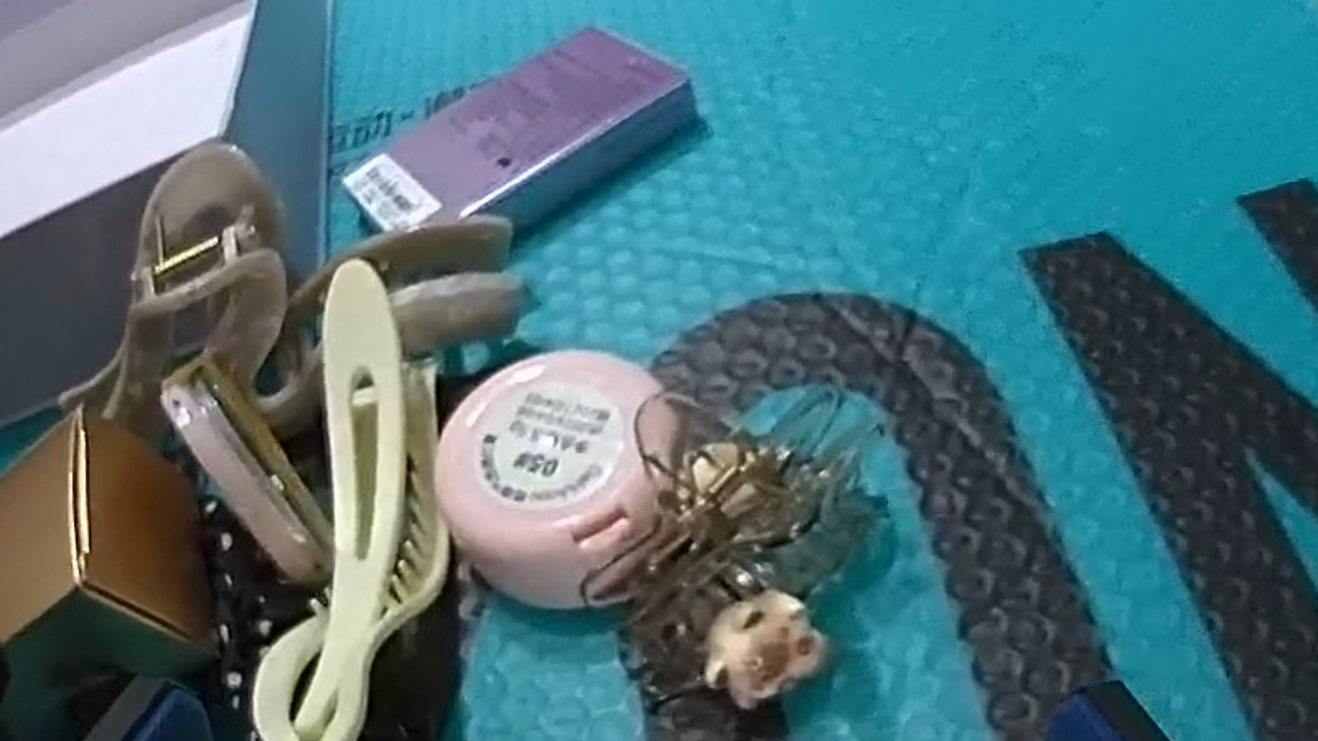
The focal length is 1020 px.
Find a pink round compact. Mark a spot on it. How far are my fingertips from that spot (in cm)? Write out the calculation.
Where the fingertips would meet: pixel (637, 664), depth ≈ 12.9 cm
Pink round compact: pixel (544, 478), depth ≈ 18.4 cm
Ahead = object depth - fingertip depth = 18.4 - 12.9 = 5.5 cm
Right of the fingertips ≈ -1.6 cm
Down from the fingertips ≈ -2.0 cm
Total distance = √(ahead² + right² + down²) = √(5.5² + (-1.6)² + (-2.0)²) = 6.1 cm
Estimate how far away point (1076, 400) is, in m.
0.19
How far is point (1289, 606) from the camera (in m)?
0.15
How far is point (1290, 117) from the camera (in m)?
0.23
